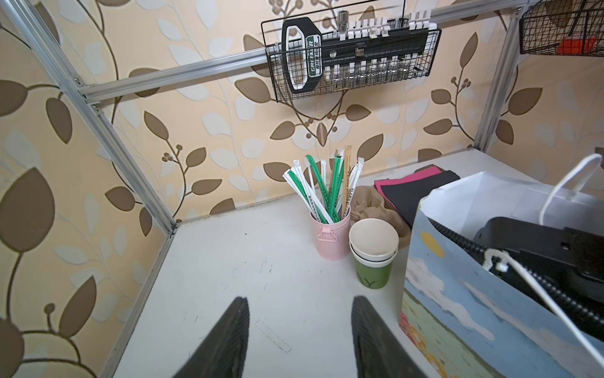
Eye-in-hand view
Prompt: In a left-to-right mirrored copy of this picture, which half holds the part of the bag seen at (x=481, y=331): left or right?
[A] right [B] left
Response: [B] left

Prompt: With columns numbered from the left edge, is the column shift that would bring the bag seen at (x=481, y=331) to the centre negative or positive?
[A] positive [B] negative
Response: [B] negative

